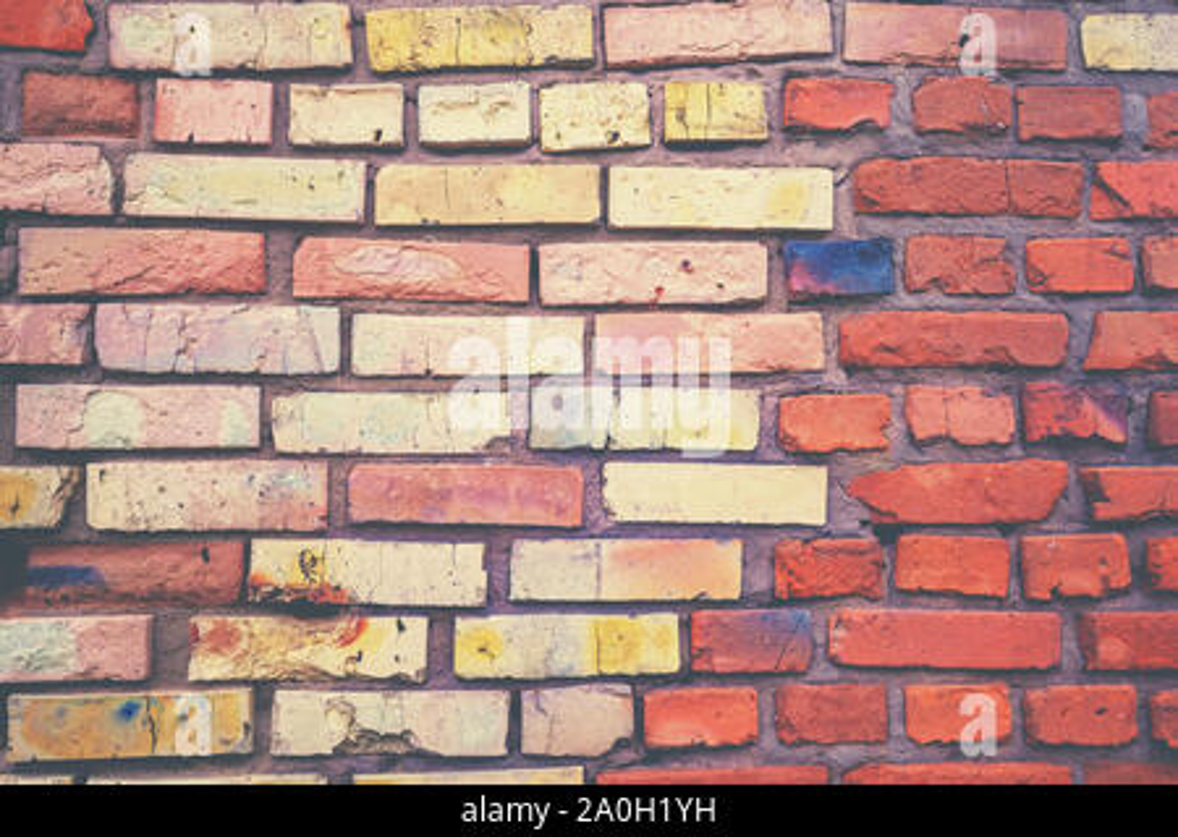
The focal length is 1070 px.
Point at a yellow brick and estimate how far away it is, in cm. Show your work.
Pixel: (488, 194)
Edge pixels: (378, 197), (598, 194)
Size in the image = √((598 - 378)² + (197 - 194)²) = 220 px
Actual size ≈ 23.8 cm
Depth = focal length · actual size / size in the image = 1070 · 23.8 / 220 = 115.8 cm
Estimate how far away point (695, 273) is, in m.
1.158
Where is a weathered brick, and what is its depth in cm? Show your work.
Pixel: (140, 262)
Edge pixels: (22, 260), (265, 262)
Size in the image = √((265 - 22)² + (262 - 260)²) = 243 px
Actual size ≈ 26.0 cm
Depth = focal length · actual size / size in the image = 1070 · 26.0 / 243 = 114.5 cm
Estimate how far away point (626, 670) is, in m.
1.149
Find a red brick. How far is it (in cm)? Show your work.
Pixel: (467, 495)
Edge pixels: (349, 493), (579, 495)
Size in the image = √((579 - 349)² + (495 - 493)²) = 230 px
Actual size ≈ 24.8 cm
Depth = focal length · actual size / size in the image = 1070 · 24.8 / 230 = 115.4 cm
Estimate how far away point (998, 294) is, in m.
1.169
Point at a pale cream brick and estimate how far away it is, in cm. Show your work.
Pixel: (391, 723)
Edge pixels: (273, 723), (506, 723)
Size in the image = 506 - 273 = 233 px
Actual size ≈ 25.0 cm
Depth = focal length · actual size / size in the image = 1070 · 25.0 / 233 = 114.8 cm
